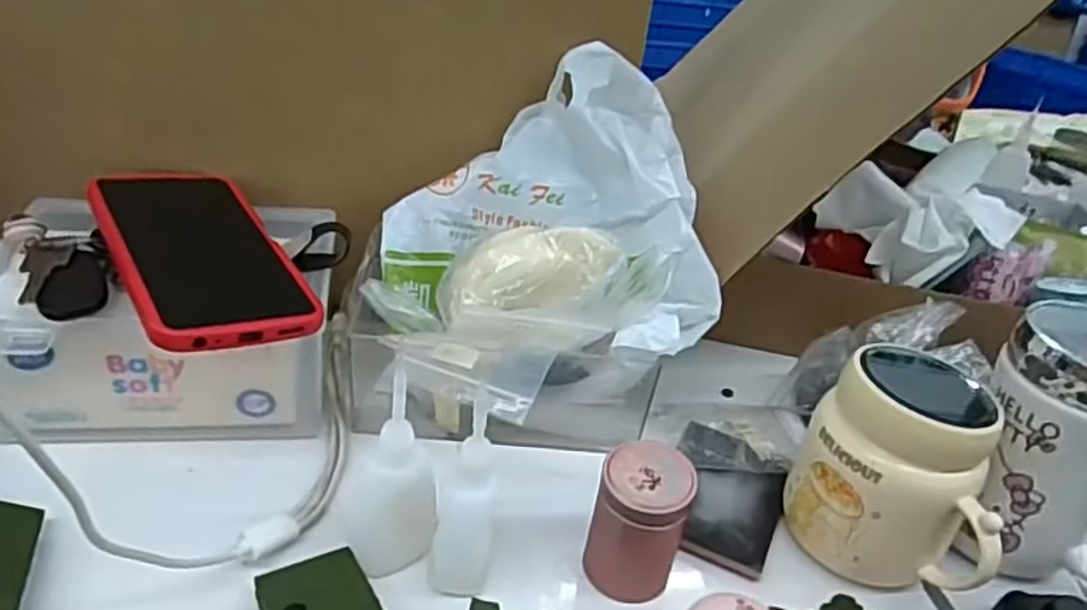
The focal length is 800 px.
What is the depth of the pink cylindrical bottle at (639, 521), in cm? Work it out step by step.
Edges: (661, 442), (610, 598)
Actual size ≈ 8.1 cm
Size in pixels = √((661 − 610)² + (598 − 442)²) = 164 px
Distance = focal length × actual size / size in pixels = 800 × 8.1 / 164 = 39.5 cm
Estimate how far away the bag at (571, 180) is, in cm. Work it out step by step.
Edges: (381, 278), (719, 280)
Actual size ≈ 20.3 cm
Size in pixels = √((719 − 381)² + (280 − 278)²) = 338 px
Distance = focal length × actual size / size in pixels = 800 × 20.3 / 338 = 48.0 cm
